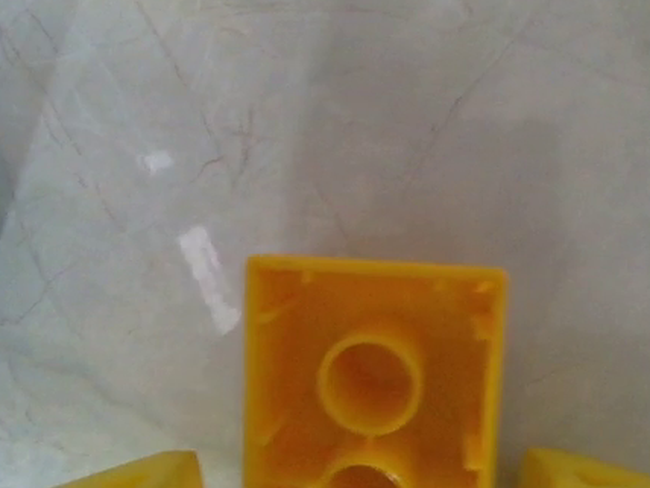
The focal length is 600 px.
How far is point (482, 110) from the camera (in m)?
0.089
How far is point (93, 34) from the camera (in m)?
0.099
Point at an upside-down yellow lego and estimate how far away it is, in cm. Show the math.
Position in the image: (374, 421)
Opposite edges: (246, 437), (495, 440)
Apparent size = √((495 − 246)² + (440 − 437)²) = 249 px
Actual size ≈ 3.2 cm
Distance = focal length × actual size / apparent size = 600 × 3.2 / 249 = 7.7 cm
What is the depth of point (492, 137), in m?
0.089
